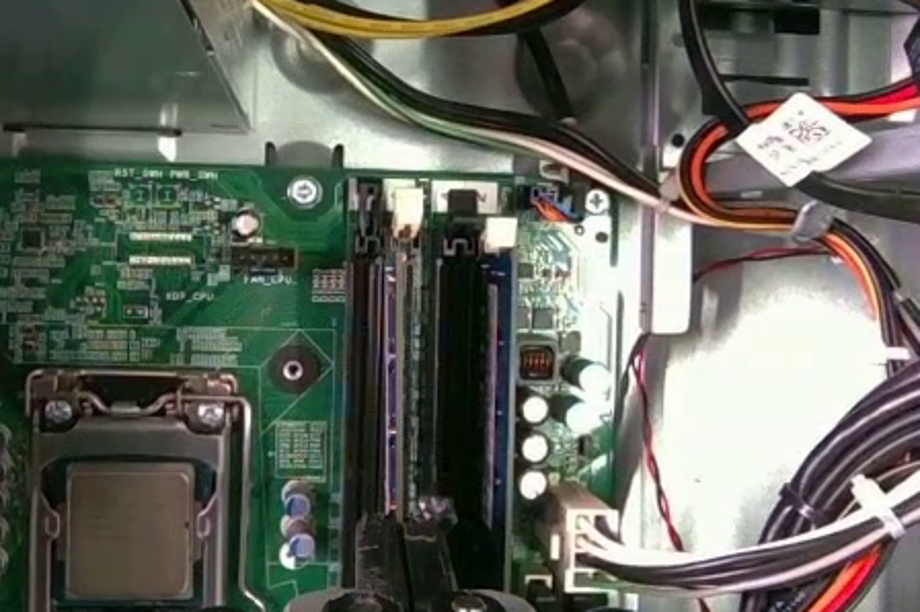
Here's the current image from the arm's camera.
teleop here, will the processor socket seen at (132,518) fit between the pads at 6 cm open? yes
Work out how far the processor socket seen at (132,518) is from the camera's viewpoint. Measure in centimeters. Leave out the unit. 19
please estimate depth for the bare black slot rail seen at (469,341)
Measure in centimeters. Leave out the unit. 19
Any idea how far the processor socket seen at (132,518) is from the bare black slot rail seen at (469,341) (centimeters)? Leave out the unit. 9
